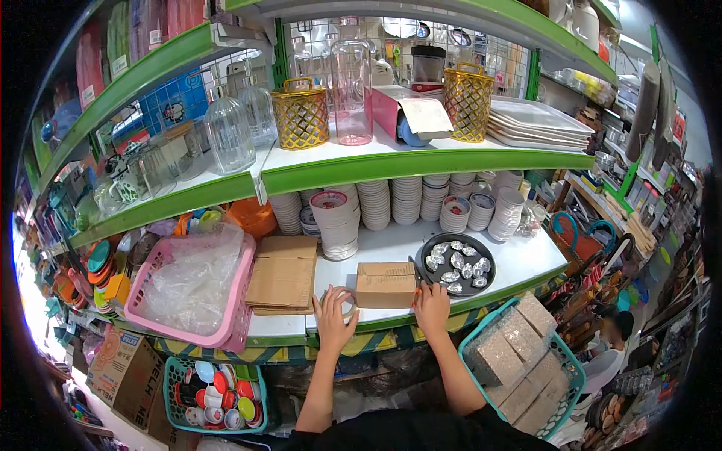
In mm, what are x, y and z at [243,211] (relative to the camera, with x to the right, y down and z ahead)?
(-411, -40, 692)

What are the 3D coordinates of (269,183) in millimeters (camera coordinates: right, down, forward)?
(-158, -65, 347)

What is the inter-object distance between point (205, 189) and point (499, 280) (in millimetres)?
734

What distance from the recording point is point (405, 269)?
51.5 cm

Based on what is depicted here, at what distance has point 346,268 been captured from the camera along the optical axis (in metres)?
0.624

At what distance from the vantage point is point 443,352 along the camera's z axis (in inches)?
16.05

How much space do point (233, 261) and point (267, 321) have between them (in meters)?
0.167

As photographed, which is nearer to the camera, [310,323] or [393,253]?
[310,323]

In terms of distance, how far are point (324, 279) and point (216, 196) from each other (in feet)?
1.168

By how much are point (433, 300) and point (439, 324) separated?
0.193 feet

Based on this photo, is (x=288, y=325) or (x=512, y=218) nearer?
(x=288, y=325)

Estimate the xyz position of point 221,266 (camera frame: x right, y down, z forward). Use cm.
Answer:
(-35.7, 10.7, 48.1)

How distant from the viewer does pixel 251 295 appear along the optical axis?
0.476 meters

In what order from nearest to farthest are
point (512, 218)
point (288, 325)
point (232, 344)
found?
point (232, 344) → point (288, 325) → point (512, 218)

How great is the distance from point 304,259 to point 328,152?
0.293 m

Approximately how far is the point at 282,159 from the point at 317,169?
0.063 metres

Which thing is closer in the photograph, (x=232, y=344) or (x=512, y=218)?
(x=232, y=344)

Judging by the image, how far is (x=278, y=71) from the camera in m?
0.468

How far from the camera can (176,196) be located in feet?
1.094

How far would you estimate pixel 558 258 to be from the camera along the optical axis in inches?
23.14

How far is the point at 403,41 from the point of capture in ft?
5.755

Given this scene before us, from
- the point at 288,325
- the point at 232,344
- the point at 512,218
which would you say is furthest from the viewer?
the point at 512,218

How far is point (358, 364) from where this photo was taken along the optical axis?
2.456 ft
